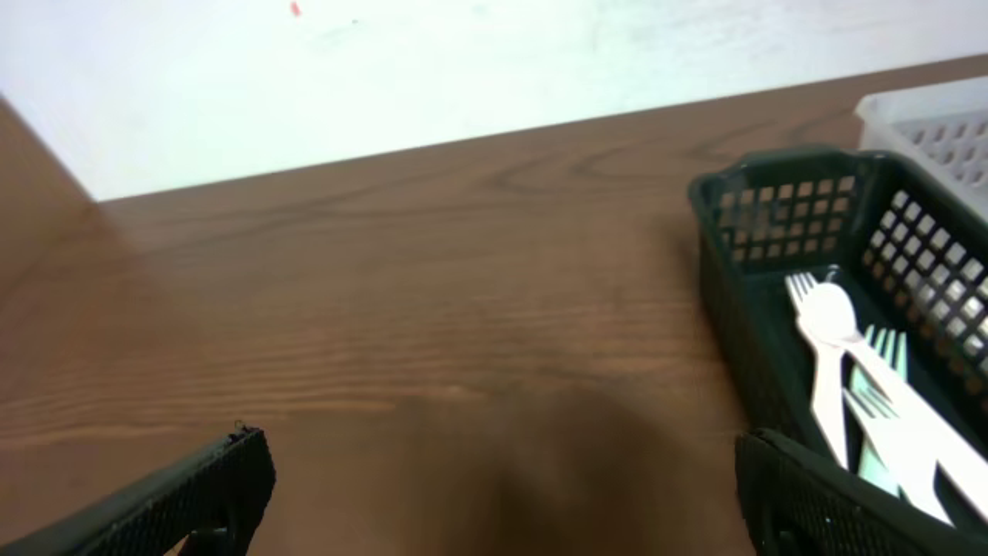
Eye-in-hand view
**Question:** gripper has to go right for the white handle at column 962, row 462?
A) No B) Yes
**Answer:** B

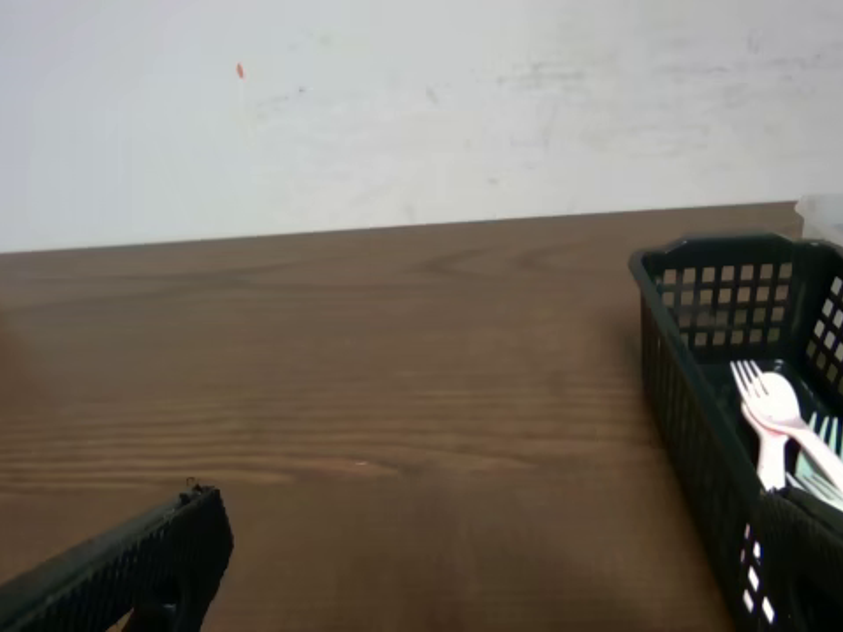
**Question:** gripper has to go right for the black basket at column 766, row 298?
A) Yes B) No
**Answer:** A

